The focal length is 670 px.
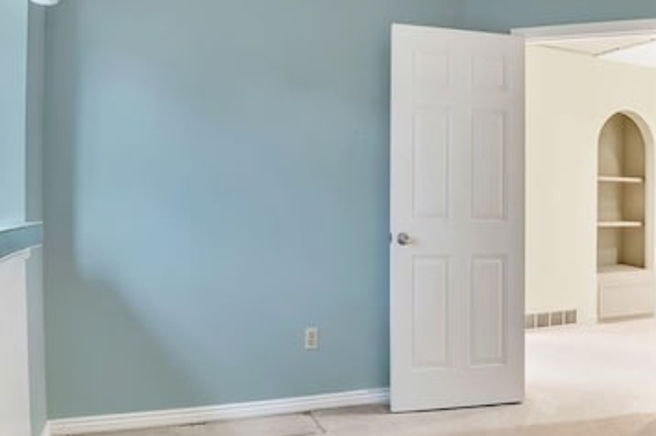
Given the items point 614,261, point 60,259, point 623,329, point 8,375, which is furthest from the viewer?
point 614,261

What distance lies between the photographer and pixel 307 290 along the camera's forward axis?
3475 mm

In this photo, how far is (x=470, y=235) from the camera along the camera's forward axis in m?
3.50

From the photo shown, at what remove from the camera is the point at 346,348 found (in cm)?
356

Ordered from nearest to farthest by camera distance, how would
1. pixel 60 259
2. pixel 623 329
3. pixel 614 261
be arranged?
pixel 60 259
pixel 623 329
pixel 614 261

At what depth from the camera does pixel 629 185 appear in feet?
21.1

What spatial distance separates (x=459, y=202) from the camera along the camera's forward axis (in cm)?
348

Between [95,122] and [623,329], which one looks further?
[623,329]

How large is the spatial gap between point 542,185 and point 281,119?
3.03 m

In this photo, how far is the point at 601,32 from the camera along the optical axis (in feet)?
11.0

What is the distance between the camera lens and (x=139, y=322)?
10.6 feet

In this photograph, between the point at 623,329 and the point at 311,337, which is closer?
the point at 311,337

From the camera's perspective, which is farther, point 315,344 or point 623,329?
point 623,329

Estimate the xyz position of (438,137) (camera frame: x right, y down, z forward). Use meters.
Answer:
(0.59, -0.42, 3.44)

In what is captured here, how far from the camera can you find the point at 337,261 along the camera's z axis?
11.5ft

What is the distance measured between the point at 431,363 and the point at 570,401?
817 mm

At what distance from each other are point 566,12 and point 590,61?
255cm

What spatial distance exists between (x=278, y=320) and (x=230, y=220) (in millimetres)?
564

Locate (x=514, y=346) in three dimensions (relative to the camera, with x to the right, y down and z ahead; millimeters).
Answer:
(1019, 697, 3555)

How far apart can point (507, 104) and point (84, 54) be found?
211 cm

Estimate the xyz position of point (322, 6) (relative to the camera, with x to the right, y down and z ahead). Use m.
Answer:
(-0.02, -1.10, 3.44)

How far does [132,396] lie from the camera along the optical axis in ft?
10.6

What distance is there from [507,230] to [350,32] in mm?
1350
